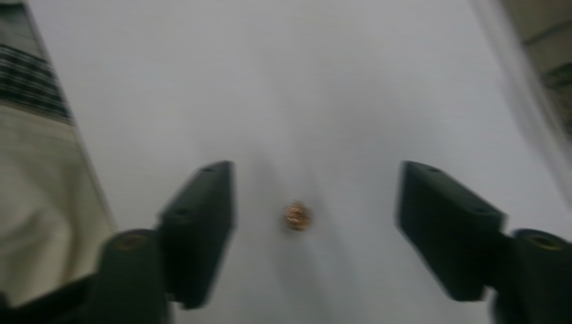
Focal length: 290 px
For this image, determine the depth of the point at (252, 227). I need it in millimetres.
140 millimetres
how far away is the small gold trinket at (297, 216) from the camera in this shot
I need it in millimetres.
140 millimetres
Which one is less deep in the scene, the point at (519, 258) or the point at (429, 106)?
the point at (519, 258)
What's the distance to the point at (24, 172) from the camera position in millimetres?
149 millimetres
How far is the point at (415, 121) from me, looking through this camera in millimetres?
151 millimetres
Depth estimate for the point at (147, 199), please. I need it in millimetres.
137 millimetres
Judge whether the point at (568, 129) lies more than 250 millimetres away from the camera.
no
